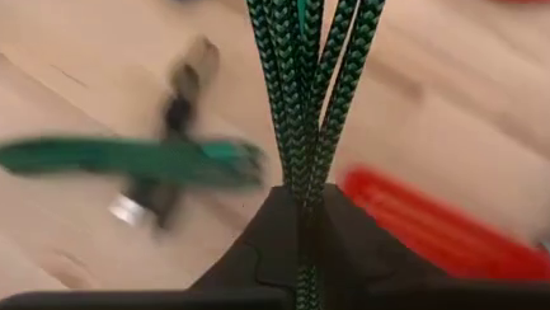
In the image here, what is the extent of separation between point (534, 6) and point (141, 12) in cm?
27.8

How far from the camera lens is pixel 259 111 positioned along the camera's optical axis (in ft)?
0.897

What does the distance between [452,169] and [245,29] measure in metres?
0.166

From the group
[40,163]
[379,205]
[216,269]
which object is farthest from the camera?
[40,163]

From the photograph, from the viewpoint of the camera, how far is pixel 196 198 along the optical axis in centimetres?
26.2

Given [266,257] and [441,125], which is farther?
[441,125]

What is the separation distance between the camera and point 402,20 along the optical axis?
0.942 feet

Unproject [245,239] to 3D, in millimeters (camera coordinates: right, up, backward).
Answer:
(-5, -15, -75)

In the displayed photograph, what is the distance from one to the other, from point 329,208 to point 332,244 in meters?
0.013

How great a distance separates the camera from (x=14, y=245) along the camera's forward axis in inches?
10.02

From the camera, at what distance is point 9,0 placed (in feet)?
0.937

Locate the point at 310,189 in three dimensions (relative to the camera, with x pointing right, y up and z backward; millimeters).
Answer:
(8, -8, -98)

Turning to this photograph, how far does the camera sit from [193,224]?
259mm

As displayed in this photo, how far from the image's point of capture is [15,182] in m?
0.262

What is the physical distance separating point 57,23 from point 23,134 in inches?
3.23

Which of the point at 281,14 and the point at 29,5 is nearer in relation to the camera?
the point at 281,14

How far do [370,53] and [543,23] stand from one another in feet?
0.409

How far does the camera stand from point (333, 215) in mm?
86

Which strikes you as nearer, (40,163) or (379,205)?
(379,205)

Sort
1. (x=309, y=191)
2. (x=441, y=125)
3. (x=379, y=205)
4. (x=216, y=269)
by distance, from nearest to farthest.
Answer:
(x=216, y=269) → (x=309, y=191) → (x=379, y=205) → (x=441, y=125)

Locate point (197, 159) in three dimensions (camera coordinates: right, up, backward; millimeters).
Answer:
(-47, -3, -247)

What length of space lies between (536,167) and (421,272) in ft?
0.824

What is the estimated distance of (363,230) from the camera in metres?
0.080
